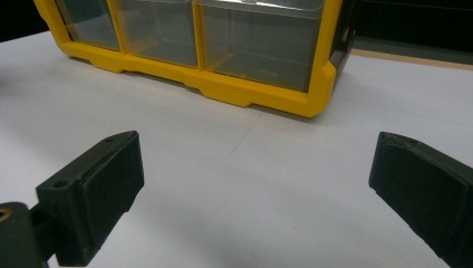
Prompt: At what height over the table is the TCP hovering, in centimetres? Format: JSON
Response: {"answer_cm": 6.1}

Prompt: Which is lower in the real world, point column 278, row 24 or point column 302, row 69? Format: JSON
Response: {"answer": "point column 302, row 69"}

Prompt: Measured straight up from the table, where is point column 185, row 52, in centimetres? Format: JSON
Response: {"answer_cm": 4.1}

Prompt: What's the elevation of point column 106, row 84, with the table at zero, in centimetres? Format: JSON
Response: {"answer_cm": 0.0}

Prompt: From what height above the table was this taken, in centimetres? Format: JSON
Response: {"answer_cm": 13.7}

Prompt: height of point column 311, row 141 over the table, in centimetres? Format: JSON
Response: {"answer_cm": 0.0}

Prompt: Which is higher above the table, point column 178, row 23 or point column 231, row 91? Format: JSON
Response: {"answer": "point column 178, row 23"}

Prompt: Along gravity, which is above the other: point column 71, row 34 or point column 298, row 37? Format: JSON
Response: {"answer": "point column 298, row 37"}

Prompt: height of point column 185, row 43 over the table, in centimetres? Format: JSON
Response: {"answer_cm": 5.1}

